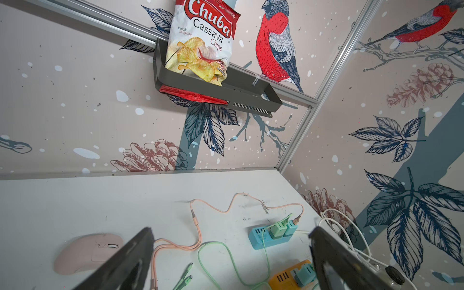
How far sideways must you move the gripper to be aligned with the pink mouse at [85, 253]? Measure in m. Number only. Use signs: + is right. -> -0.286
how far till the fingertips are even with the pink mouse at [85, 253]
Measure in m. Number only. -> 0.130
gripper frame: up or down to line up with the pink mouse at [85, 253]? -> down
